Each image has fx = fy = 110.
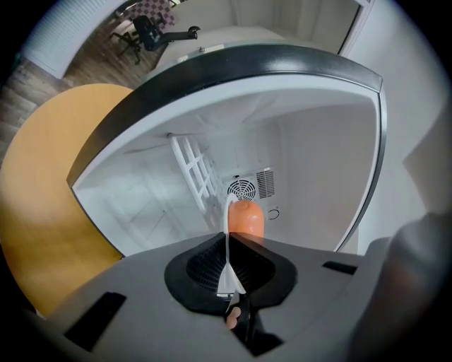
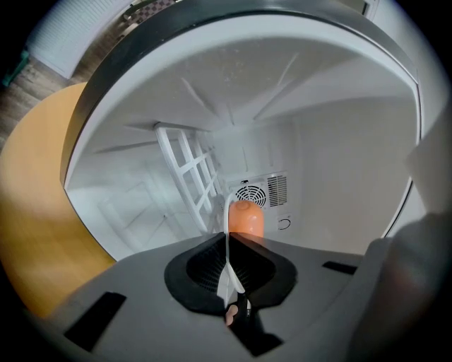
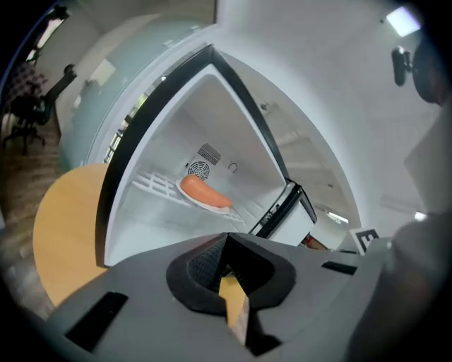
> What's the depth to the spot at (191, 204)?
Somewhere near 22.4 cm.
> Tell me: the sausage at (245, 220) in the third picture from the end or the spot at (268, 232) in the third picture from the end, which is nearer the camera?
It looks like the sausage at (245, 220) in the third picture from the end is nearer.
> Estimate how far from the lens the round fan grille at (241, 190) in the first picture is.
Its depth is about 29.5 cm.
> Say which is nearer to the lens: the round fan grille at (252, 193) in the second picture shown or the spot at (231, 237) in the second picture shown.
The spot at (231, 237) in the second picture shown, I think.
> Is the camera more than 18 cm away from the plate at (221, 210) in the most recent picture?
yes
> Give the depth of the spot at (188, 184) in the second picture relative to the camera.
It's 26.6 cm away.
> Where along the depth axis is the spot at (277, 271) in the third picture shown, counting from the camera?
Maybe 4.6 cm.
